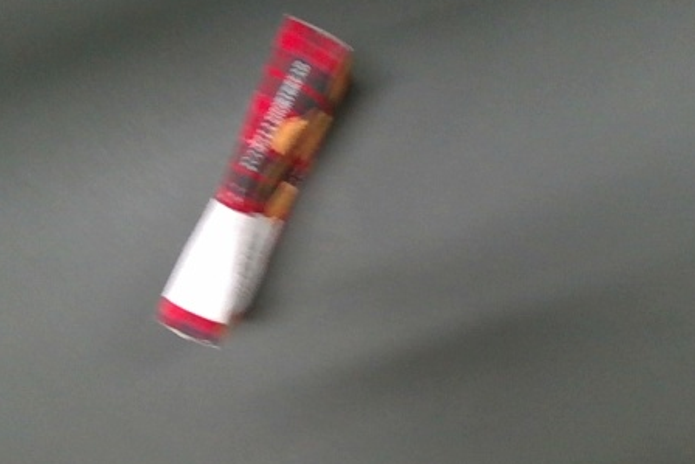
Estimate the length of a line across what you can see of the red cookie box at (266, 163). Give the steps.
True span ≈ 21.2 cm
Edges: (189, 338), (325, 32)
Apparent span = √((325 - 189)² + (338 - 32)²) = 335 px
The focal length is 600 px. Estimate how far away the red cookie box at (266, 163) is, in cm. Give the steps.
Depth = focal length × true span / apparent span = 600 × 21.2 / 335 = 38.0 cm
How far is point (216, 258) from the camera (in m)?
0.39
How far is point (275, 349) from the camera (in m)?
0.51
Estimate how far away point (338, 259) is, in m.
0.49
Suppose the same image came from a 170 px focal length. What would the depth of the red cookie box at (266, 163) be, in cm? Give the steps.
Depth = focal length × true span / apparent span = 170 × 21.2 / 335 = 10.8 cm
